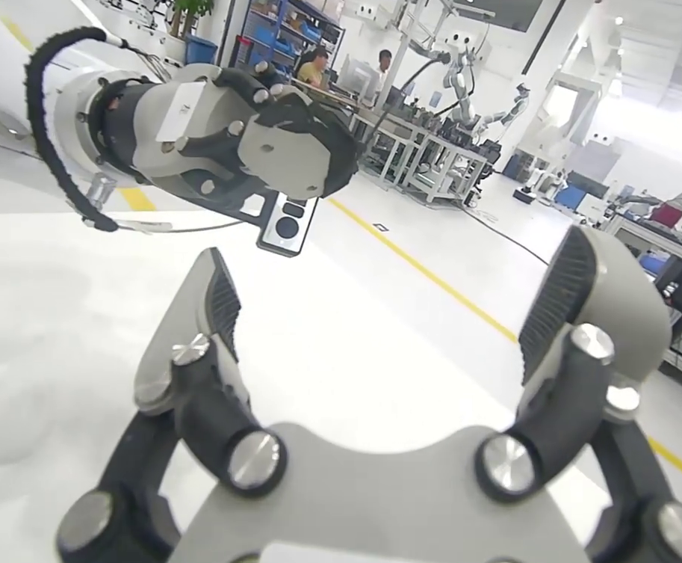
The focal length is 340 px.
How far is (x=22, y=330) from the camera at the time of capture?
34.8 centimetres

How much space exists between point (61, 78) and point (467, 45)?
14.426 feet

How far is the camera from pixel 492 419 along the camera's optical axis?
468 millimetres

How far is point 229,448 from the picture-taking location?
7.2 cm

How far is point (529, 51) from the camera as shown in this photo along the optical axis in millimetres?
4847

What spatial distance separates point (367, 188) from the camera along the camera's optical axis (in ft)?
11.792

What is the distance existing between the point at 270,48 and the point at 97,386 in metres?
5.347

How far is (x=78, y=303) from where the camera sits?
389 mm

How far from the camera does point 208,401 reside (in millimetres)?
78

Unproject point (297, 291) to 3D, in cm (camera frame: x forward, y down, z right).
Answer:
(55.0, 1.0, -6.4)

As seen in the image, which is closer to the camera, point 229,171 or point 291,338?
point 229,171

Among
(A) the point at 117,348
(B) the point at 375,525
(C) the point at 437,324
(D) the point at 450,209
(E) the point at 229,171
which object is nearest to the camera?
(B) the point at 375,525

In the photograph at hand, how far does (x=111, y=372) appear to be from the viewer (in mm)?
346

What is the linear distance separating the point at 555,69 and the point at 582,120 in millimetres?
1025

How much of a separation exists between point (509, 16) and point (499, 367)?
6365 mm

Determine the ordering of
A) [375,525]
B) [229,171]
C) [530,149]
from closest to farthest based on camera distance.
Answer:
[375,525], [229,171], [530,149]

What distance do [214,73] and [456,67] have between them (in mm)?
4106

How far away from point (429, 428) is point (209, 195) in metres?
0.373

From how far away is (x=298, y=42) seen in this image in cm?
436.6

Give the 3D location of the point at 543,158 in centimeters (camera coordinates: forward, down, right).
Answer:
(534.5, -223.0, 370.3)

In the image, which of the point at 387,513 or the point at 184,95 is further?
the point at 184,95

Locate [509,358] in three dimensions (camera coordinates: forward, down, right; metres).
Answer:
(1.935, 0.439, 0.996)

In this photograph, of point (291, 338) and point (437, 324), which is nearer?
point (291, 338)
